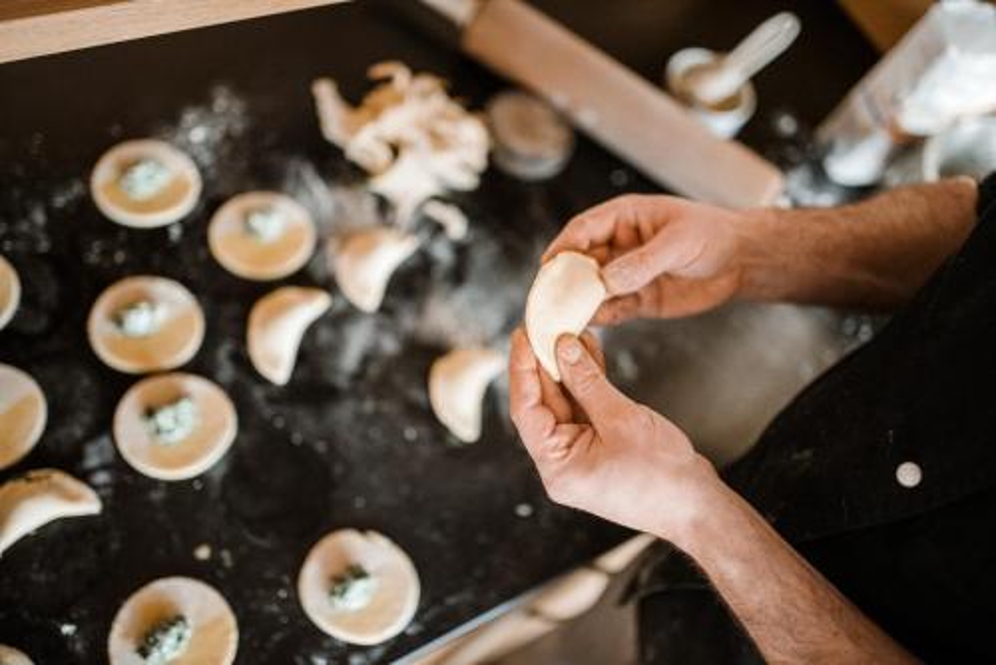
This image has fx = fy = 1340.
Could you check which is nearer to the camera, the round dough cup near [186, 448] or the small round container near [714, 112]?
the round dough cup
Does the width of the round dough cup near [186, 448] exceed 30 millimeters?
yes
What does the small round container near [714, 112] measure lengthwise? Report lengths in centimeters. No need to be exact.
8 centimeters
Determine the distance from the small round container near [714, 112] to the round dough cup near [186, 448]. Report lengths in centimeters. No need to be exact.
49 centimeters
